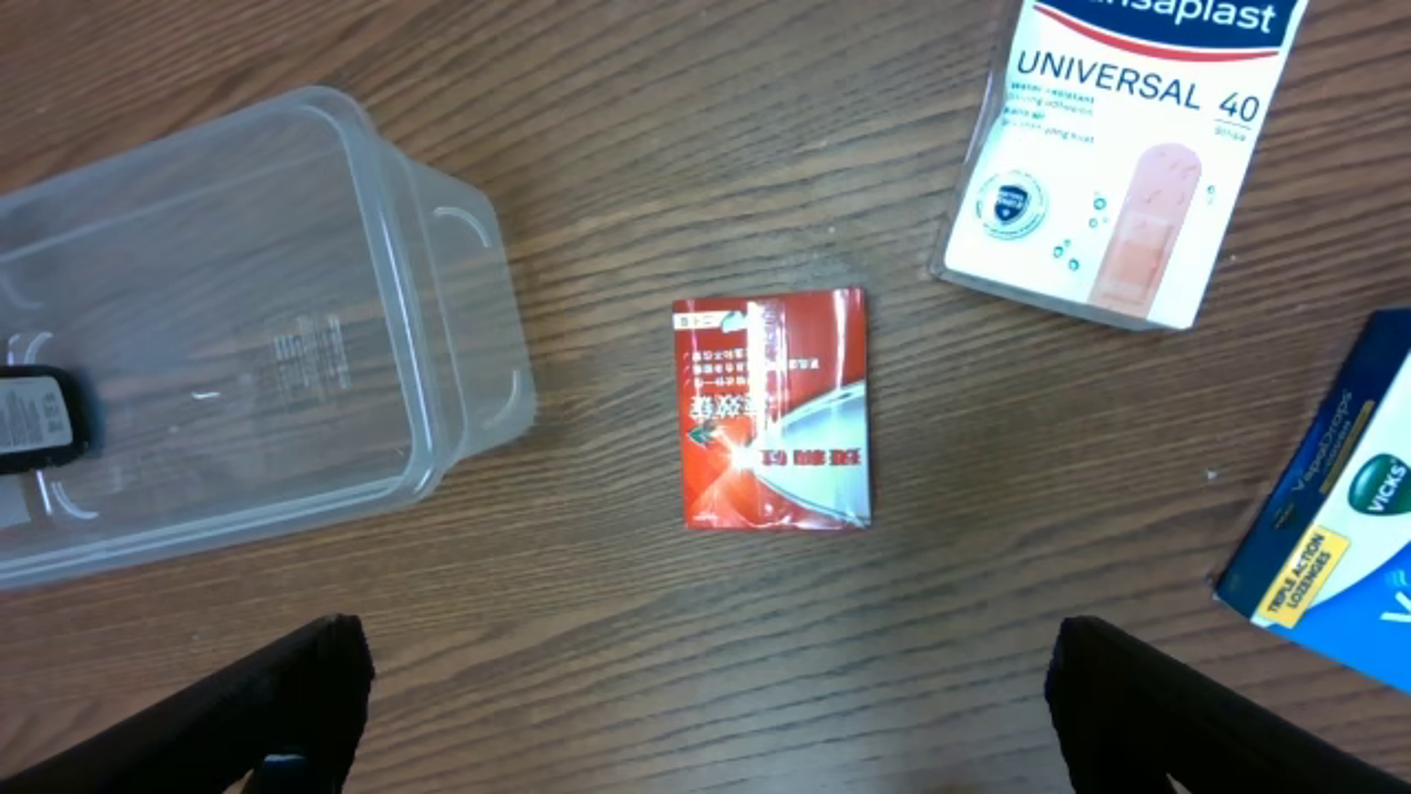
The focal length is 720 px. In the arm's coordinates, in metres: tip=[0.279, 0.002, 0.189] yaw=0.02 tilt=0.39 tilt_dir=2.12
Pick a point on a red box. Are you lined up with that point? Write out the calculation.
Red box: at (772, 351)
Where the gripper would land: (796, 450)
Gap right in the image ~ -0.009 m
Gap up in the image ~ 0.035 m
Image right, in the arm's axes = (cos(yaw), sin(yaw)) = (cos(0.02), sin(0.02)) = (1.000, 0.020)
Image up, in the arm's axes = (-sin(yaw), cos(yaw)) = (-0.020, 1.000)
Move = gap right * image right + gap up * image up = -0.009 * (1.000, 0.020) + 0.035 * (-0.020, 1.000) = (-0.010, 0.035) m
Target = tip + move = (0.279, 0.002) + (-0.010, 0.035) = (0.269, 0.037) m
Distance to move = sqrt((-0.010)**2 + 0.035**2) = 0.036 m
Lined up (within 0.02 m)? 0.036 >= 0.02, so no
